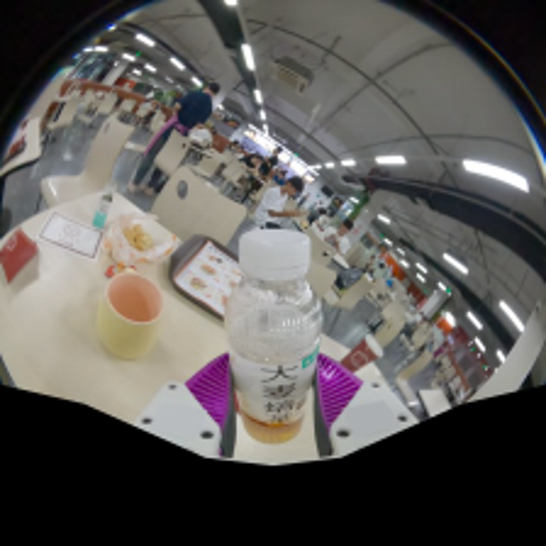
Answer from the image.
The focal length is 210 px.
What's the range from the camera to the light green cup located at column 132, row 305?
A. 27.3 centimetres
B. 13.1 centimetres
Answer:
A
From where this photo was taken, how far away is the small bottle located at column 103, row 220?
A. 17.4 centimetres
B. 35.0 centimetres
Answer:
B
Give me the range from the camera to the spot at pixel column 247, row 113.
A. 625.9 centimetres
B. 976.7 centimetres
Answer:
A
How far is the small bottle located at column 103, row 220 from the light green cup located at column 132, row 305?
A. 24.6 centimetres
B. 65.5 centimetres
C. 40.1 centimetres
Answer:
A
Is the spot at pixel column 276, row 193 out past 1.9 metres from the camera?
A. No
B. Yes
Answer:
B
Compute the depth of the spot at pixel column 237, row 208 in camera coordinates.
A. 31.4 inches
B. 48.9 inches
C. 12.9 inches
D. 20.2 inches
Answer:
A
